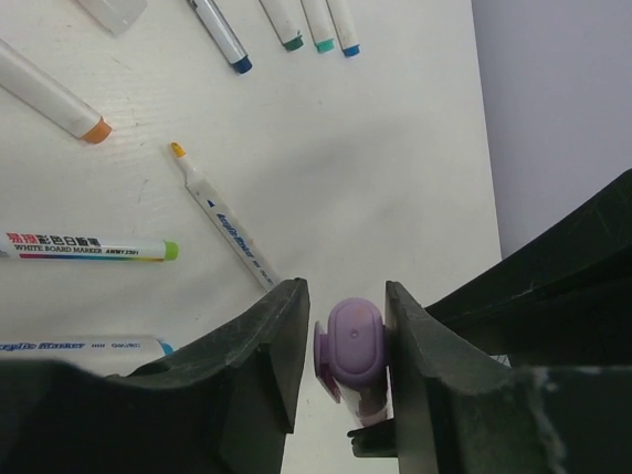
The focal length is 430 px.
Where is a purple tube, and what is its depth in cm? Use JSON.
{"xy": [349, 353], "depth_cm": 10.7}
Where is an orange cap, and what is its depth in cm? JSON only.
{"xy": [102, 130], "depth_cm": 17.3}
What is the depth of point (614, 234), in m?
0.13
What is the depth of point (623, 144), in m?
0.59
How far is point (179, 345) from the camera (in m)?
0.21
